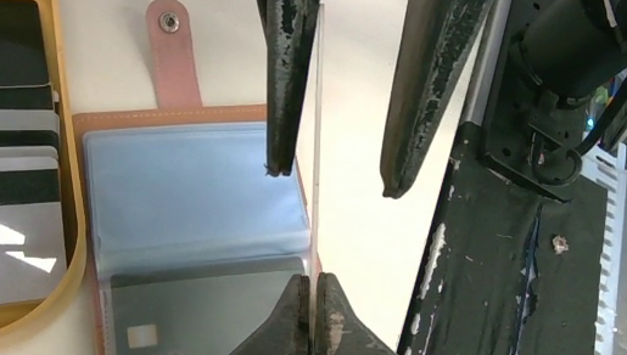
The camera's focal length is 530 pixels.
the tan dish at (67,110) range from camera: 8 inches.
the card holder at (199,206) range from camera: 9 inches.
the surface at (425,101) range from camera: 4 inches.
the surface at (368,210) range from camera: 11 inches.
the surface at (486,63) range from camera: 14 inches.
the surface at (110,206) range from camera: 9 inches.
